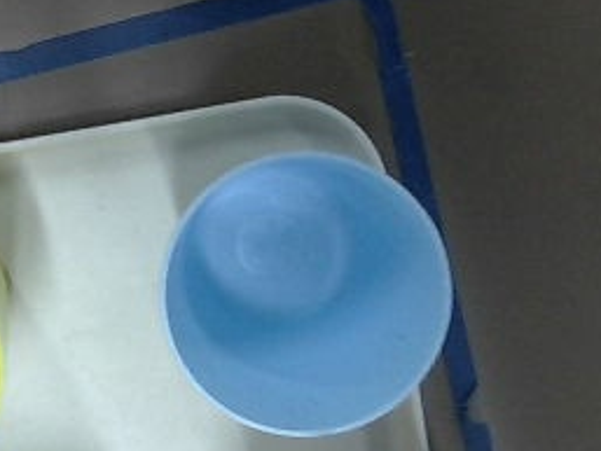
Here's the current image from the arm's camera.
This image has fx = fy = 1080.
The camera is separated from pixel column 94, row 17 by 35.1 cm.
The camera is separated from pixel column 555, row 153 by 38.0 cm.
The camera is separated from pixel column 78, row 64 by 35.2 cm.
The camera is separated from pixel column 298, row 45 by 36.2 cm.
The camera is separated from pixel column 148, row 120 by 35.0 cm.
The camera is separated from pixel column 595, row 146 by 38.1 cm.
